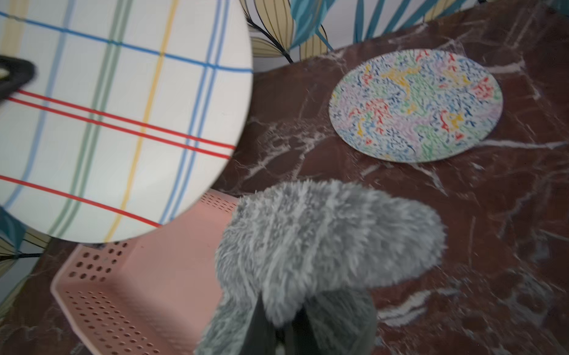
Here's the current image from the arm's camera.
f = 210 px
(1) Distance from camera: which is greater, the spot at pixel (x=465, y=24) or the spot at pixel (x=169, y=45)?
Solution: The spot at pixel (x=465, y=24)
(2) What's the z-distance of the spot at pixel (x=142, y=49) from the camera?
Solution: 12.6 cm
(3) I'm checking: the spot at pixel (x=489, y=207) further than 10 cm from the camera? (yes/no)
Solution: Yes
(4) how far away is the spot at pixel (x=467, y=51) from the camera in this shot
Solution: 30.5 cm
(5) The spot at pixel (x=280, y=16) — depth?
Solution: 37.4 cm
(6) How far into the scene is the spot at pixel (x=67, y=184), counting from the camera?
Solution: 13.1 cm
